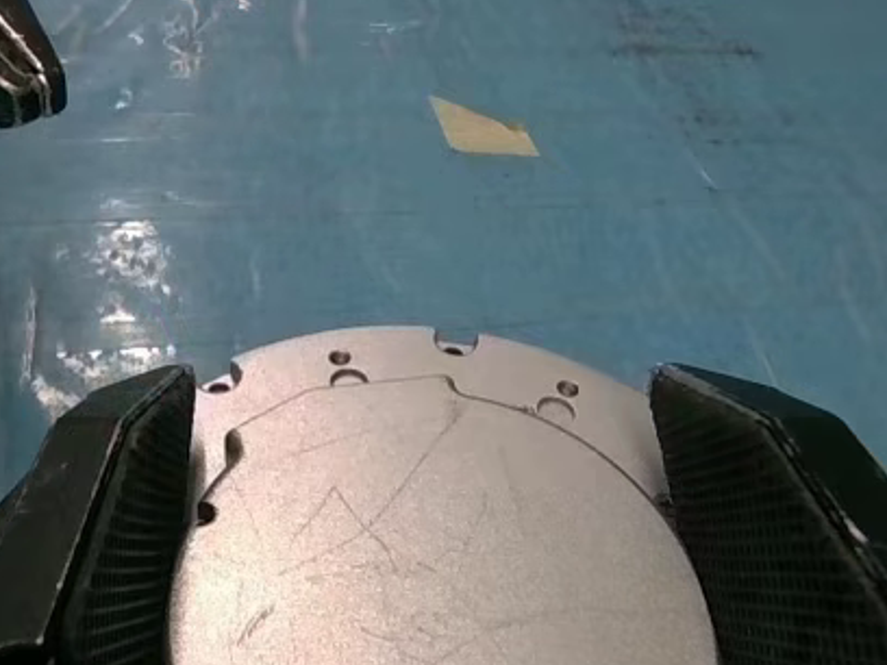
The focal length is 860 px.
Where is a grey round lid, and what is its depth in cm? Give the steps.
Position in the image: (438, 611)
Edges: (177, 581), (694, 581)
Size in pixels = 694 - 177 = 517 px
Real size ≈ 5.2 cm
Depth = focal length × real size / size in pixels = 860 × 5.2 / 517 = 8.6 cm
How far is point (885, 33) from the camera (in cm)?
31.1
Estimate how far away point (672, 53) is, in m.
0.284
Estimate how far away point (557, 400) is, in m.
0.111
